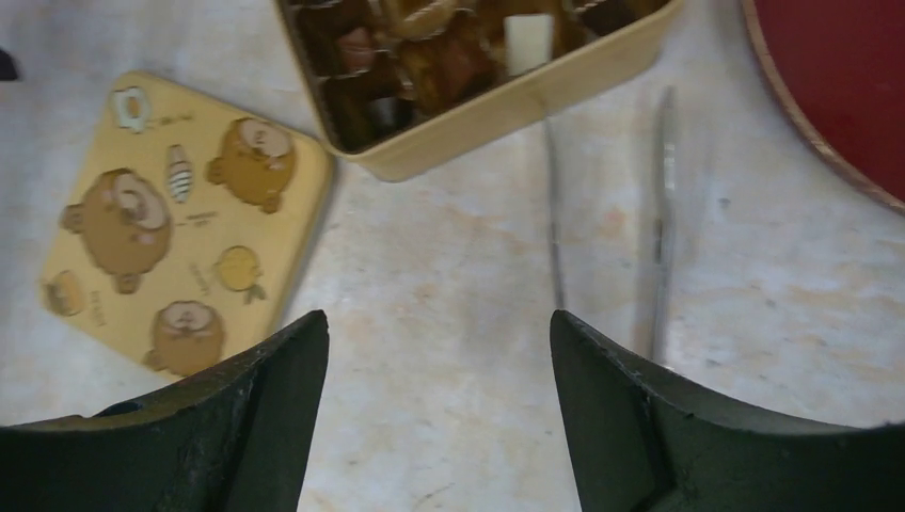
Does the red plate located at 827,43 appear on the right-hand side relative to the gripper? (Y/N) Y
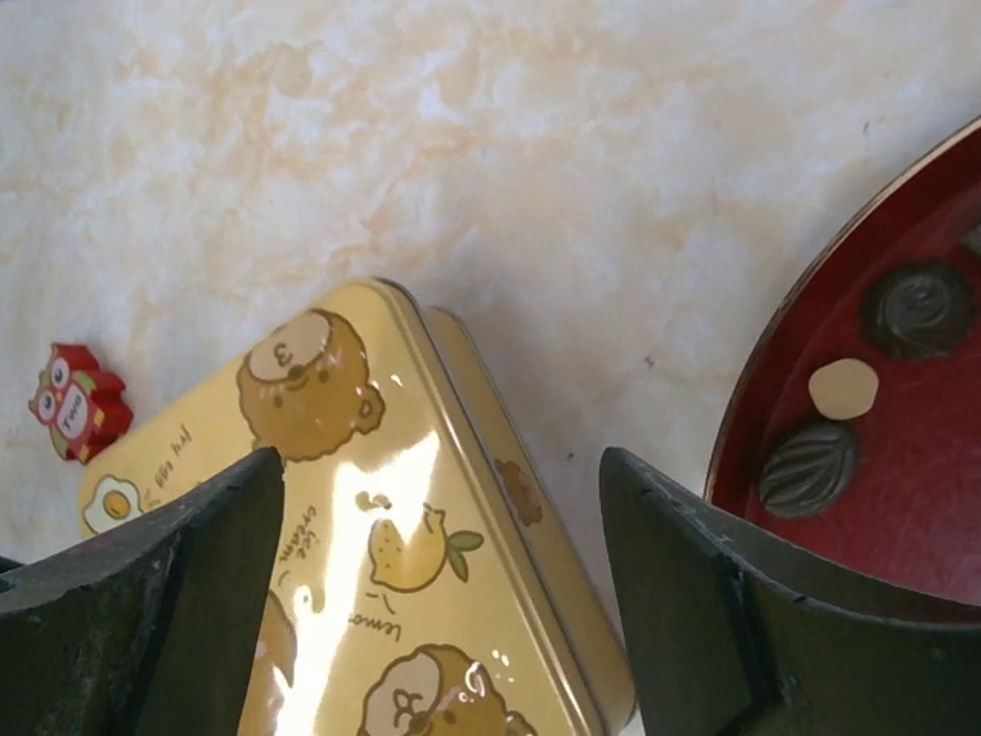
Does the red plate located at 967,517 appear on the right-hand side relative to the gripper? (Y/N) Y
